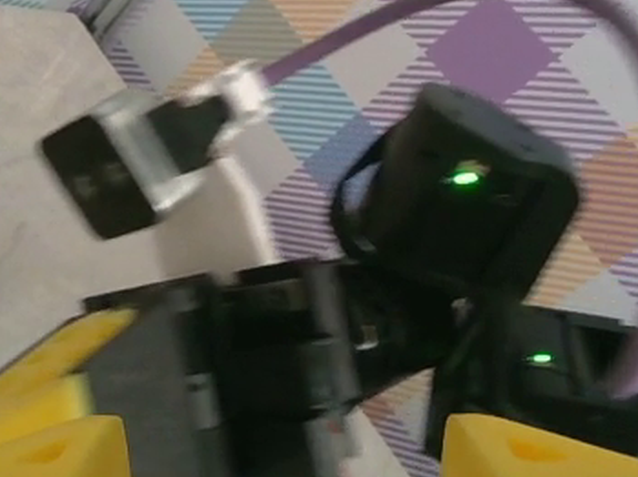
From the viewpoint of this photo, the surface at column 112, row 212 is 0.231m away.
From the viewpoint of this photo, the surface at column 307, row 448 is 0.199m away.
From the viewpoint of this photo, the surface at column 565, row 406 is 0.267m away.
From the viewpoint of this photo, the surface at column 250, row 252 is 0.229m away.
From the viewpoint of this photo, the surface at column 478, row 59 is 0.677m away.
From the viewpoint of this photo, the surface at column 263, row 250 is 0.229m away.
